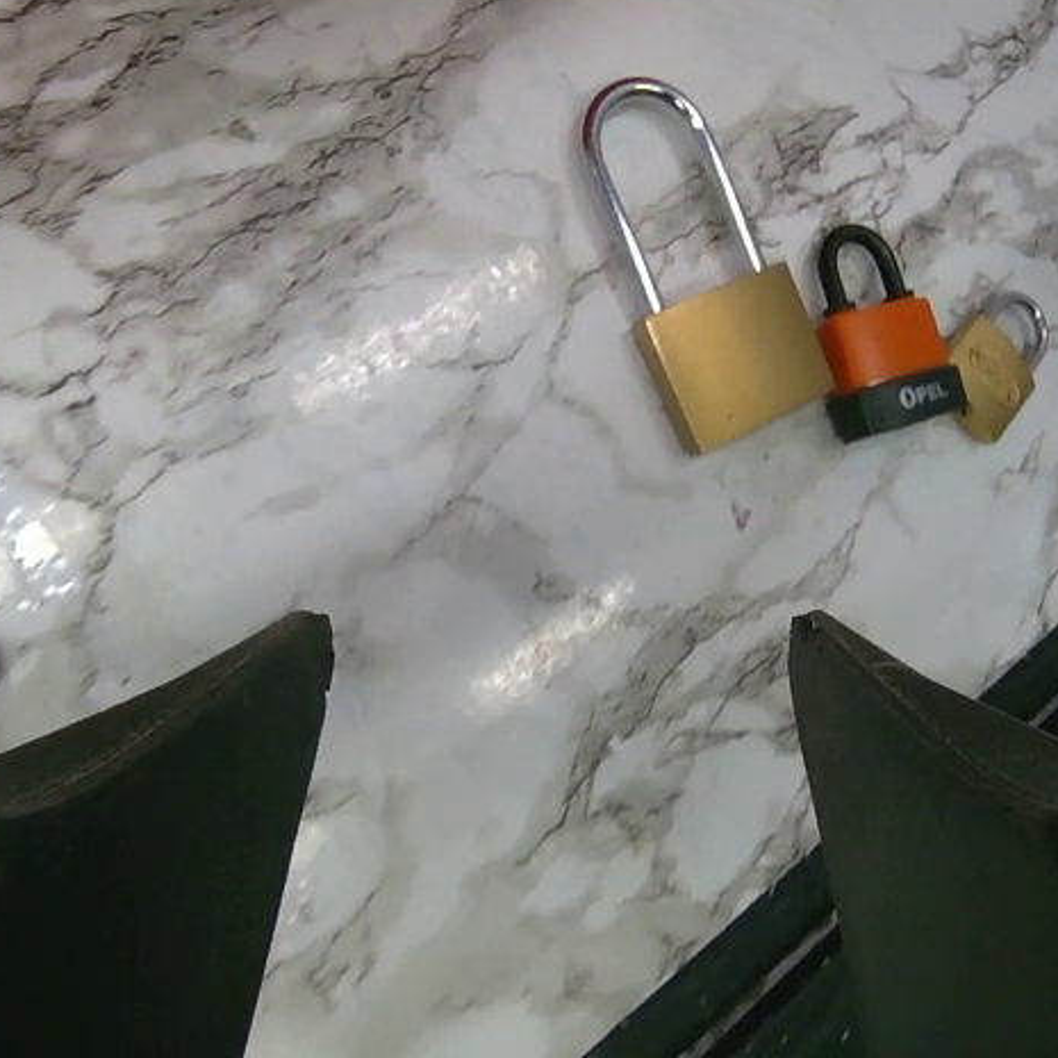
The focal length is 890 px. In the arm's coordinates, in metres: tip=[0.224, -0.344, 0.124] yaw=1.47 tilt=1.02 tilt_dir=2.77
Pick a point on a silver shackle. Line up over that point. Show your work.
Silver shackle: pixel (631, 89)
Spot straight below the gripper: (415, 621)
Offset right in the picture ≈ 0.061 m
Offset up in the picture ≈ 0.162 m
Picture right, in the arm's axes = (cos(yaw), sin(yaw)) = (cos(1.47), sin(1.47)) = (0.101, 0.995)
Picture up, in the arm's axes = (-sin(yaw), cos(yaw)) = (-0.995, 0.101)
Move = offset right × picture right + offset up × picture up = 0.061 × (0.101, 0.995) + 0.162 × (-0.995, 0.101) = (-0.155, 0.077) m
New position = tip + move = (0.224, -0.344) + (-0.155, 0.077) = (0.069, -0.267) m
Distance to move = √((-0.155)² + 0.077²) = 0.173 m
Already lined up (within 0.02 m)? 0.173 ≥ 0.02, so no
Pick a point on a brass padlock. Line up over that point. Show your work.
Brass padlock: pixel (995, 369)
Spot straight below the gripper: (415, 621)
Offset right in the picture ≈ 0.205 m
Offset up in the picture ≈ 0.088 m
Picture right, in the arm's axes = (cos(yaw), sin(yaw)) = (cos(1.47), sin(1.47)) = (0.101, 0.995)
Picture up, in the arm's axes = (-sin(yaw), cos(yaw)) = (-0.995, 0.101)
Move = offset right × picture right + offset up × picture up = 0.205 × (0.101, 0.995) + 0.088 × (-0.995, 0.101) = (-0.067, 0.213) m
New position = tip + move = (0.224, -0.344) + (-0.067, 0.213) = (0.157, -0.131) m
Distance to move = √((-0.067)² + 0.213²) = 0.223 m
Already lined up (within 0.02 m)? 0.223 ≥ 0.02, so no
